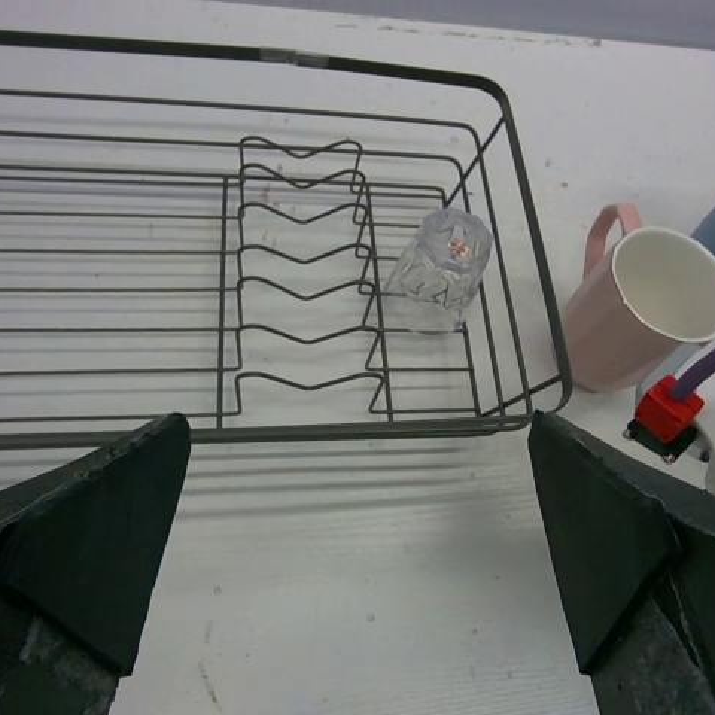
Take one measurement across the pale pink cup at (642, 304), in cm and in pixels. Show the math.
Physical size ≈ 12.2 cm
Opposite edges: (591, 391), (683, 236)
Apparent size = √((683 − 591)² + (391 − 236)²) = 180 px
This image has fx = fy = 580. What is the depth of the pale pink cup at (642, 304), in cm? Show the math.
Depth = focal length × physical size ÷ apparent size = 580 × 12.2 ÷ 180 = 39.3 cm
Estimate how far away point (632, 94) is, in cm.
60.1
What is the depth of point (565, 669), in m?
0.35
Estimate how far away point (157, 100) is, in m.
0.48
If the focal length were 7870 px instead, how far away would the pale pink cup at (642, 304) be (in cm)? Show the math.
Depth = focal length × physical size ÷ apparent size = 7870 × 12.2 ÷ 180 = 533.4 cm
